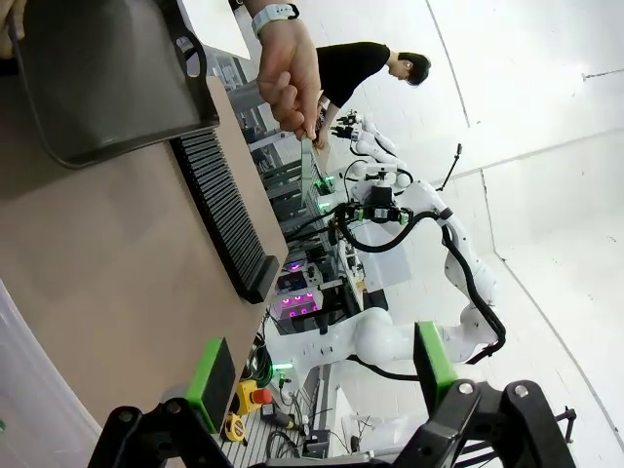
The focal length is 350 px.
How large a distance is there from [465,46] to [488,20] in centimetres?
46.8

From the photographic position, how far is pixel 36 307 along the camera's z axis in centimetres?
27.2

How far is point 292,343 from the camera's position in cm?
100.9

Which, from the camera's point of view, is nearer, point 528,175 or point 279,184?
point 279,184

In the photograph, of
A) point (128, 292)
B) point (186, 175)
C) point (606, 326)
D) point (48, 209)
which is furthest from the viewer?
point (606, 326)

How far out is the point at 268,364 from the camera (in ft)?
3.232

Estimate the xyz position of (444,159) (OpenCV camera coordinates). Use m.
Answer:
(1.636, -0.985, 4.087)

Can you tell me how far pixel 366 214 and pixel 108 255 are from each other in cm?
57.2

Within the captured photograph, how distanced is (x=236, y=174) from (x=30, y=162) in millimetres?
602

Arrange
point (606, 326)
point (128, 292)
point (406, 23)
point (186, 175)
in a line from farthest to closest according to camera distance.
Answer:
point (406, 23) → point (606, 326) → point (186, 175) → point (128, 292)

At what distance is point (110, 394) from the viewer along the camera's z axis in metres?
0.330

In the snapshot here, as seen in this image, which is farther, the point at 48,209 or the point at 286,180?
the point at 286,180

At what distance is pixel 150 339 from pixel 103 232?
0.155 m

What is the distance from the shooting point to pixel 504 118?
12.208 ft

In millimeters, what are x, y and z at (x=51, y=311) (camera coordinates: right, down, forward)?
(-268, 74, 289)

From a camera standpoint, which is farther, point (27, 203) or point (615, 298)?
point (615, 298)

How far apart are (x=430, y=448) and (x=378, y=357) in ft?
2.962

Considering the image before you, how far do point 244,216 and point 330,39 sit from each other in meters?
3.579

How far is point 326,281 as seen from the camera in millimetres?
2920

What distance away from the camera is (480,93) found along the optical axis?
143.21 inches

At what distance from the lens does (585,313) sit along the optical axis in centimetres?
283.8

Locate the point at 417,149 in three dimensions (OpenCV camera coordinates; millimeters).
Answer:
(1291, -1088, 4078)

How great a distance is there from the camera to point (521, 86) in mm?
3489
